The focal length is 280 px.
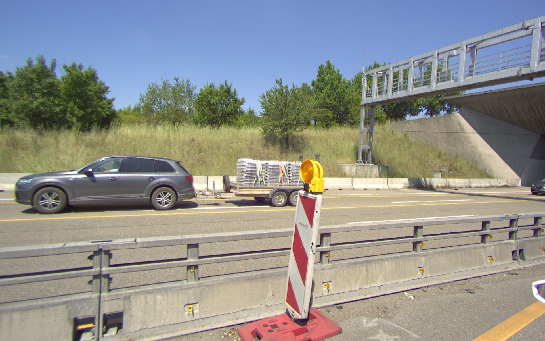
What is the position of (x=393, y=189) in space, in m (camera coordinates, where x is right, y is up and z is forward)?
(8.54, -1.16, 20.09)

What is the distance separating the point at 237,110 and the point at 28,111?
17.3 meters

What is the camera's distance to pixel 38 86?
61.7ft

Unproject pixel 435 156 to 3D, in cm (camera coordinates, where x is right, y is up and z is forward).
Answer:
(1822, 179, 3155)

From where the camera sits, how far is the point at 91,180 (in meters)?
8.27

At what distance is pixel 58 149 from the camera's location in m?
17.4

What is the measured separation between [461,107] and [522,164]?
29.3 feet

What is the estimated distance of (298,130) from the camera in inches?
1128

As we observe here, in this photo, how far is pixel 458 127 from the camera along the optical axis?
112 feet

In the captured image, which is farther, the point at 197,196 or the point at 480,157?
the point at 480,157

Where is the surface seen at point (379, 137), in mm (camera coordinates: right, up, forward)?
(12081, 3816, 32207)

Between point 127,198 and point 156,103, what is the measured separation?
20.6 metres

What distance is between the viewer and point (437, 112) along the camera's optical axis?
131ft

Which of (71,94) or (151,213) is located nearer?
(151,213)

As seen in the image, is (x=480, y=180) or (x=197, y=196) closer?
(x=197, y=196)

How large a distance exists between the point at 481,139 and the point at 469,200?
2451cm

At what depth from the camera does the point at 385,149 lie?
30.3 metres

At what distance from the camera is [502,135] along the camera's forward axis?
32972 millimetres

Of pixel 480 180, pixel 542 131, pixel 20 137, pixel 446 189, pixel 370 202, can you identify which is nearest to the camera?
pixel 370 202

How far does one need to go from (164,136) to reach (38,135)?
24.4 feet

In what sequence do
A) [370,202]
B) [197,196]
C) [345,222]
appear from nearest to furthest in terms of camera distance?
1. [345,222]
2. [197,196]
3. [370,202]

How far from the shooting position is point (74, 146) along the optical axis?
17762 millimetres

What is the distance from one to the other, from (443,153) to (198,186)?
31.9 metres
